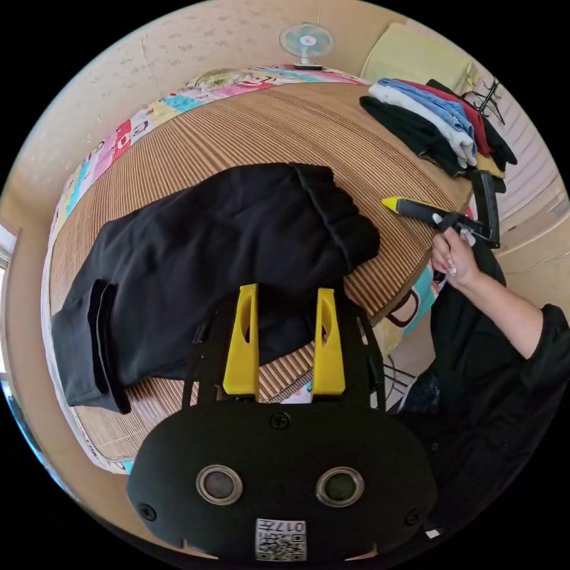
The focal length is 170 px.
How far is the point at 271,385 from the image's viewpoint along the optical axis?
15.4cm

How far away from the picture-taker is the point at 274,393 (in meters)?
0.152

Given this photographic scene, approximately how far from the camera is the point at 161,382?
15.6cm
